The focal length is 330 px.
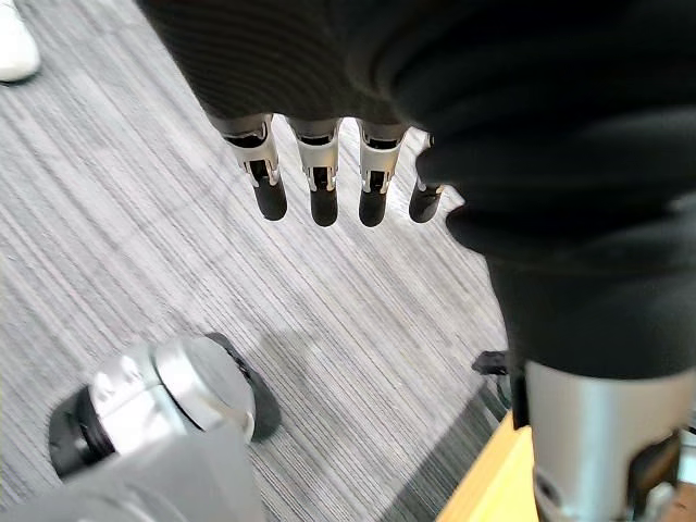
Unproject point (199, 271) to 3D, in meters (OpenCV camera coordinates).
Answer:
(-0.258, -0.001, 0.536)

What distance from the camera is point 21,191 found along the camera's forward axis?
47.2cm

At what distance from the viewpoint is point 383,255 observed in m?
0.65

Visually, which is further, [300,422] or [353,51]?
[300,422]

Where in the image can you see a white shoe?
(16,42)

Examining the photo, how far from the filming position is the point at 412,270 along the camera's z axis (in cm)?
66.1

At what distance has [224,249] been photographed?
21.88 inches

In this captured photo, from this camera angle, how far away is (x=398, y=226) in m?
0.67

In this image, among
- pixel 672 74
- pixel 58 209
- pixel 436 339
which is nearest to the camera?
pixel 672 74

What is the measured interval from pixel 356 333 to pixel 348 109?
536mm

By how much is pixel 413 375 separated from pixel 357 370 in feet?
0.37

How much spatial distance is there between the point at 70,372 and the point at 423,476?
578 millimetres

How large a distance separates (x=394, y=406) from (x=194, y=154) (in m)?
0.57

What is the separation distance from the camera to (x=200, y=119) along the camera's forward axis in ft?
1.93

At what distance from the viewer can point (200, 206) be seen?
22.00 inches

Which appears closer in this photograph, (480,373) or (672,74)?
(672,74)

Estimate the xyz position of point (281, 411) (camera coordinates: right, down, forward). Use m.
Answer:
(-0.120, 0.223, 0.521)

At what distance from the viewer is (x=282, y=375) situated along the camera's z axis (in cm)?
53.5
